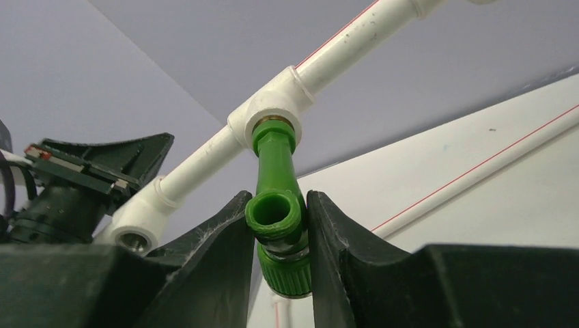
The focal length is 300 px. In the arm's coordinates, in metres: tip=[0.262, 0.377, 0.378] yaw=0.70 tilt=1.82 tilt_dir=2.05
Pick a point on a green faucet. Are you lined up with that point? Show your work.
Green faucet: pixel (275, 179)
Going straight down, the gripper lands at: (282, 198)
Error right in the image ≈ 0.009 m (as if seen from straight overhead; perspective puts the point's pixel left of the landing spot)
Error up in the image ≈ -0.008 m (as if seen from straight overhead; perspective puts the point's pixel above the landing spot)
Image right, in the arm's axes = (cos(yaw), sin(yaw)) = (cos(0.70), sin(0.70)) = (0.765, 0.644)
Image up, in the arm's axes = (-sin(yaw), cos(yaw)) = (-0.644, 0.765)
Move = error right · image right + error up · image up = 0.009 · (0.765, 0.644) + (-0.008) · (-0.644, 0.765) = (0.012, 0.000) m
Target = tip + move = (0.262, 0.377) + (0.012, 0.000) = (0.274, 0.377) m
Length of the move = √(0.012² + 0.000²) = 0.012 m
Lined up (within 0.02 m)? 0.012 < 0.02, so yes
